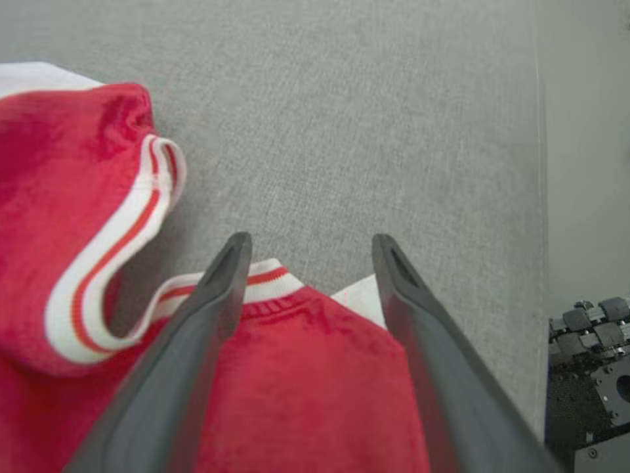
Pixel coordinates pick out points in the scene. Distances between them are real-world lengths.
Operator: So how far is pixel (14, 219) from pixel (386, 412)?
Robot: Around 5.4 inches
Operator: I'd like the distance from the camera to pixel (356, 435).
Robot: Around 4.1 inches
Operator: Pixel (536, 414) and pixel (63, 383): which is further from the camera?
Robot: Pixel (536, 414)
Operator: From this vantage point, how far off is pixel (14, 219)?
Robot: Around 3.8 inches
Operator: In this picture, how far from the camera is pixel (356, 152)?
Robot: Around 6.7 inches
Operator: Measure pixel (38, 341) to pixel (356, 435), straight line.
Robot: Around 3.7 inches
Operator: Work out how far pixel (63, 383) is from pixel (536, 414).
Robot: Around 6.8 inches
Operator: Which one is farther, camera-wise: pixel (386, 412) or pixel (38, 341)?
Robot: Pixel (386, 412)
